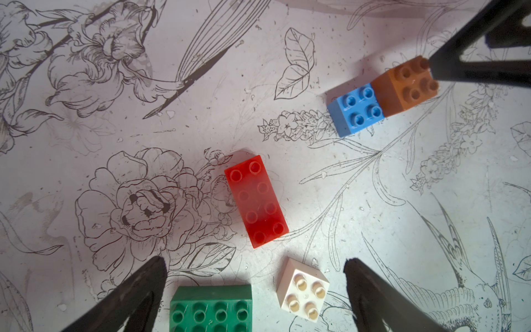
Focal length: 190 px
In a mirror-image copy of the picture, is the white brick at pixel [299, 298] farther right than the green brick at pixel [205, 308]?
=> no
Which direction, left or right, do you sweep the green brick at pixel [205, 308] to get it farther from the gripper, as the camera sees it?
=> left
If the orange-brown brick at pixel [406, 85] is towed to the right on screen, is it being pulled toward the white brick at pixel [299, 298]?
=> no
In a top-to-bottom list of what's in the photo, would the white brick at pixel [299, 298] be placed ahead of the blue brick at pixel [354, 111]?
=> no
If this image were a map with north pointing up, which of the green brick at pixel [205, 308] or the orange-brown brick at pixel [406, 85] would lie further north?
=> the orange-brown brick
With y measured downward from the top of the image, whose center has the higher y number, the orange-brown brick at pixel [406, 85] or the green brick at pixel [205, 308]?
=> the green brick
